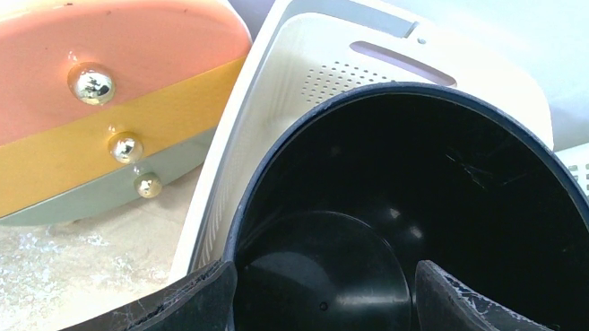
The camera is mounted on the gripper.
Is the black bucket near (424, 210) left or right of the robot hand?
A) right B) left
A
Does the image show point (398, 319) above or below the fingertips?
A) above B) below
B
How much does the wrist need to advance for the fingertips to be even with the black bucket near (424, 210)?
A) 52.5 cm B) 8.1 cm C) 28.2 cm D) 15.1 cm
D
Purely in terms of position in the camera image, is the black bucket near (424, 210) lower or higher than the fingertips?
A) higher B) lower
A
